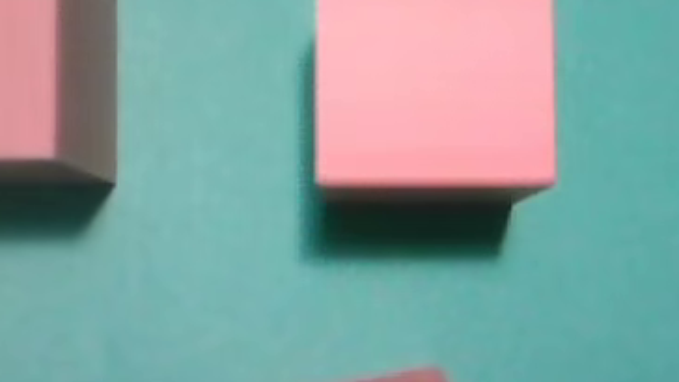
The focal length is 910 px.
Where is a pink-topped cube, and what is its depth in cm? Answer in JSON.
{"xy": [435, 40], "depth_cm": 11.7}
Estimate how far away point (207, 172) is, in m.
0.145
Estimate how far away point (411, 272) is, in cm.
14.5
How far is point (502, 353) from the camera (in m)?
0.145
